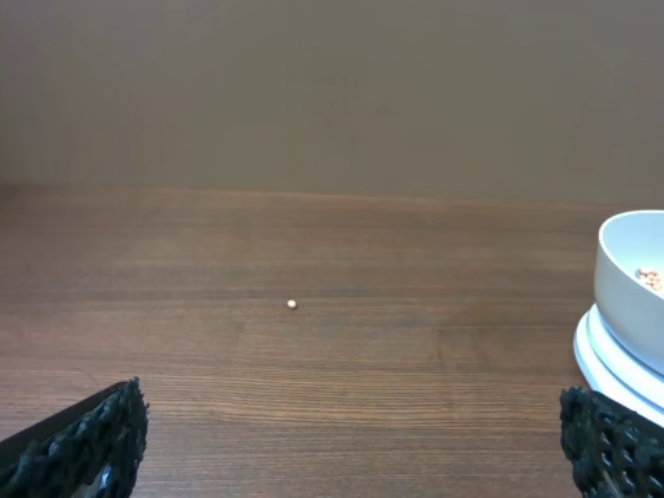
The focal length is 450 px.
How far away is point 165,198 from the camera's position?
0.59 m

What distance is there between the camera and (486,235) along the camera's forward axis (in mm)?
520

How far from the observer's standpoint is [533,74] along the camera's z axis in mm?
528

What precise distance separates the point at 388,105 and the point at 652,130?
350 millimetres

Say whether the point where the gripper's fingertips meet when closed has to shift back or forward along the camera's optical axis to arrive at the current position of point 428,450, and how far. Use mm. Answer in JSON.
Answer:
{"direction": "forward", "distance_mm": 180}

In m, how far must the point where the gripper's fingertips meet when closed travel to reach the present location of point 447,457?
0.21

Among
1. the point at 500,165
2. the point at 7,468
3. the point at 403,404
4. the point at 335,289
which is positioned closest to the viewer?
the point at 7,468

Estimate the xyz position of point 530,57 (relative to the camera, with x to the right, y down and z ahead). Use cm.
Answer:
(23.8, -23.0, 51.9)

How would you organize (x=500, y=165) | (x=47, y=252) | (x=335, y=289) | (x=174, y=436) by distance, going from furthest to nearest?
(x=500, y=165) > (x=47, y=252) > (x=335, y=289) > (x=174, y=436)

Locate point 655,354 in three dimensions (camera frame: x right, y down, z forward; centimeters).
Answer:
(20.1, 6.6, 26.2)

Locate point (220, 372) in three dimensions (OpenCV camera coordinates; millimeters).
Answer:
(-80, 90, 332)

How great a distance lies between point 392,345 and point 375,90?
33.3 cm

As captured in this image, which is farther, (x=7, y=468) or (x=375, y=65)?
(x=375, y=65)

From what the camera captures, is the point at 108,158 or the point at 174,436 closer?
the point at 174,436

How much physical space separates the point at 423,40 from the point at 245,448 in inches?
18.32

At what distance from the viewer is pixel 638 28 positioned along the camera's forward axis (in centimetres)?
49.5

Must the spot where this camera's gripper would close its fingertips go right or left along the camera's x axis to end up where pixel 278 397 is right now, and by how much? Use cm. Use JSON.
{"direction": "left", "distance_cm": 4.2}

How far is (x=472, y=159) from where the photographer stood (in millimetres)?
588

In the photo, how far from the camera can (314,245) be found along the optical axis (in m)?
0.49

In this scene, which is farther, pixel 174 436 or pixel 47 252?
pixel 47 252

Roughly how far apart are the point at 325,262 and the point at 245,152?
22.1cm

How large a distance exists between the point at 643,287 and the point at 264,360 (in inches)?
10.24

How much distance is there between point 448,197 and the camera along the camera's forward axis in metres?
0.62

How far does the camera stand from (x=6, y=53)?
548mm

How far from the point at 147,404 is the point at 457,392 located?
212mm

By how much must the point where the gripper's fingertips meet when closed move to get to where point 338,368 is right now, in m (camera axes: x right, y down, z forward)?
(-0.001, 0.055, 0.241)

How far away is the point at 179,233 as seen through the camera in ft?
1.68
